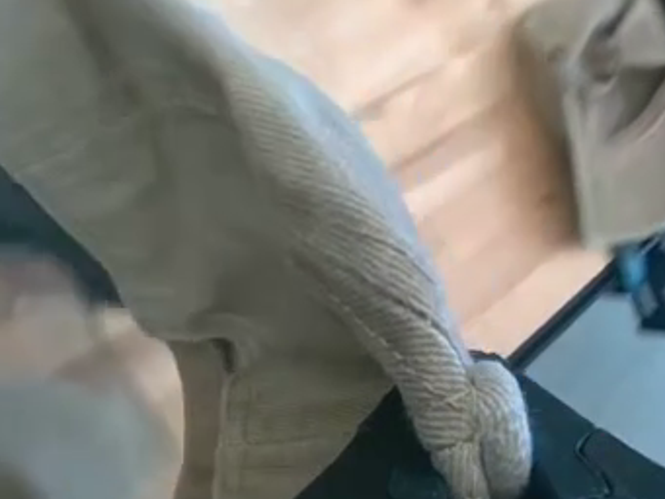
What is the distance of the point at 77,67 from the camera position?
0.471 ft

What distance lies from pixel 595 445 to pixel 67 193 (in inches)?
5.06

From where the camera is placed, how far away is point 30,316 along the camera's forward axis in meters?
0.36

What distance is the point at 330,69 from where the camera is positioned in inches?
17.69

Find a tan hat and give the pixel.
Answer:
(211, 195)

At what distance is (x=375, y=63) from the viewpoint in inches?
18.34

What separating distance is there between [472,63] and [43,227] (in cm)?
34.2

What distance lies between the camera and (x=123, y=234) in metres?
0.15

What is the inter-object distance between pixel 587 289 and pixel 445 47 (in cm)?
25.8

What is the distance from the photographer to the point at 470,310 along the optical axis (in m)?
0.50

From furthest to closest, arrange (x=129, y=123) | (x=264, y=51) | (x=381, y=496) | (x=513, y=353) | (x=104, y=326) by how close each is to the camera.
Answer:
(x=513, y=353) > (x=264, y=51) > (x=104, y=326) > (x=129, y=123) > (x=381, y=496)

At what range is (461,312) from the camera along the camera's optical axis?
49.8 centimetres

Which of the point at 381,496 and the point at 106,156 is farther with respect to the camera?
the point at 106,156

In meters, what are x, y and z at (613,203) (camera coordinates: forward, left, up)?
(0.571, -0.264, 0.043)

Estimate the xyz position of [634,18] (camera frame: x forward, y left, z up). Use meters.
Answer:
(0.548, -0.273, 0.209)

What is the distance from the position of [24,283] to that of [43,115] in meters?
0.24

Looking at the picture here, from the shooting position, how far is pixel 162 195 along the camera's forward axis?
0.15 m

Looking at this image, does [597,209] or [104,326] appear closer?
[104,326]
